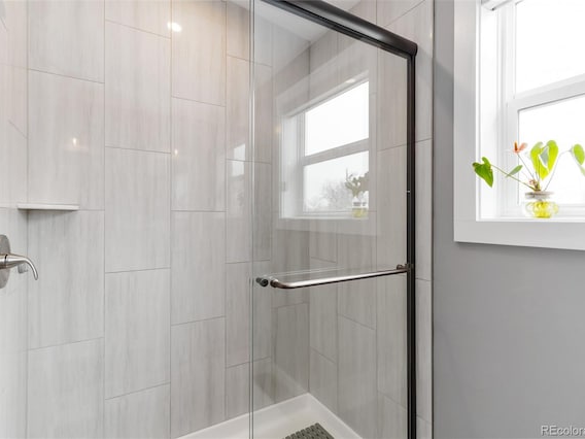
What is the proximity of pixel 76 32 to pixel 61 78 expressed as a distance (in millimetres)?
217

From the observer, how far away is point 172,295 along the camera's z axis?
149 centimetres

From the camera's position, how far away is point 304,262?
1.01 meters

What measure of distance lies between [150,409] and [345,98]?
5.32 ft

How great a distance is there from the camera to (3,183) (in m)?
0.85

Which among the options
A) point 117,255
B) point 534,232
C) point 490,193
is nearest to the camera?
point 534,232

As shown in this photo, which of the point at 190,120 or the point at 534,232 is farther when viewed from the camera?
the point at 190,120

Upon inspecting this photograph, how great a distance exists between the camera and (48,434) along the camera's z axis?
1.24 m

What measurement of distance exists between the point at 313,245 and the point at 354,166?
0.33m

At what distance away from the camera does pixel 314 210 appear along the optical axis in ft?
3.38

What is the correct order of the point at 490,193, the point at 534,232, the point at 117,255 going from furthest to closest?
1. the point at 117,255
2. the point at 490,193
3. the point at 534,232

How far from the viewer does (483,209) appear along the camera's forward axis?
107 cm

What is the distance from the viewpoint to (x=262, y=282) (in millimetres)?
949

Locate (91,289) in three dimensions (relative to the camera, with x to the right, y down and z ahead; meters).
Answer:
(-0.88, 0.31, 1.31)

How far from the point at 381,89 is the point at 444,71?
9.5 inches

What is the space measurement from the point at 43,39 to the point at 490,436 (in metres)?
2.22

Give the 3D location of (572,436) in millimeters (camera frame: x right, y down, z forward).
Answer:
(751, 583, 862)

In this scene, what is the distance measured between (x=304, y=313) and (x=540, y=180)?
0.83m

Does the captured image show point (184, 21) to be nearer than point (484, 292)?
No

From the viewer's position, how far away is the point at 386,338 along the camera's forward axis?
1.20 meters

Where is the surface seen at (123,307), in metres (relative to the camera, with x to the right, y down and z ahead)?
(-0.78, 0.40, 1.37)

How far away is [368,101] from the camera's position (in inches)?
44.6
